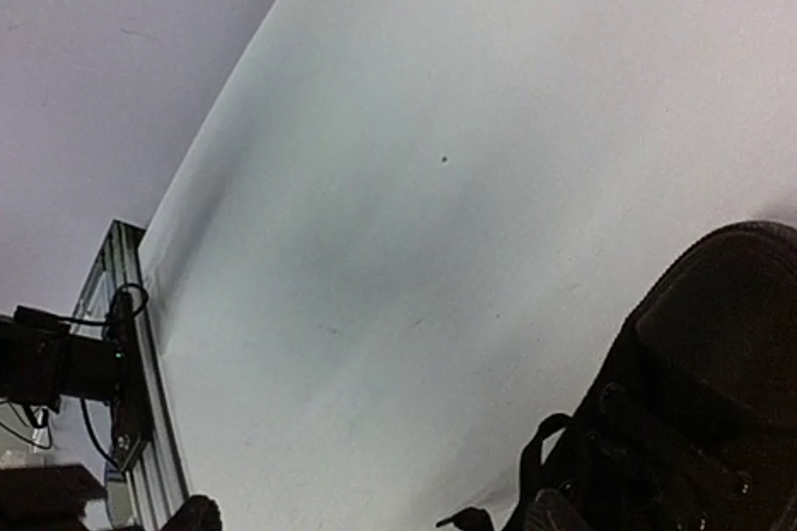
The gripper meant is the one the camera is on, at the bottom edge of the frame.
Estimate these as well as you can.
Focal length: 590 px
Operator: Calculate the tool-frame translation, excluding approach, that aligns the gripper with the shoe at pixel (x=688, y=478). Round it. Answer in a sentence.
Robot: Shift 0.08 m to the right and 0.04 m down.
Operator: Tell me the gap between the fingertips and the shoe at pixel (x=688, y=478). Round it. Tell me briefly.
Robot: Roughly 0.10 m.
